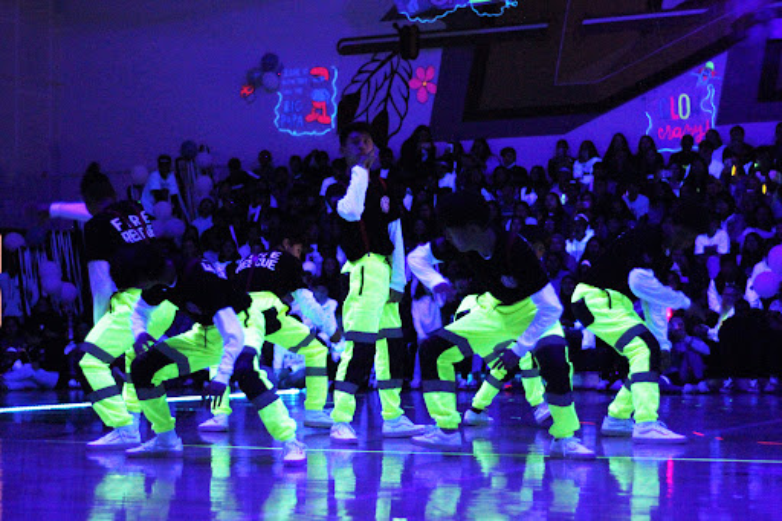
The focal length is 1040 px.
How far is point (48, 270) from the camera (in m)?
14.836
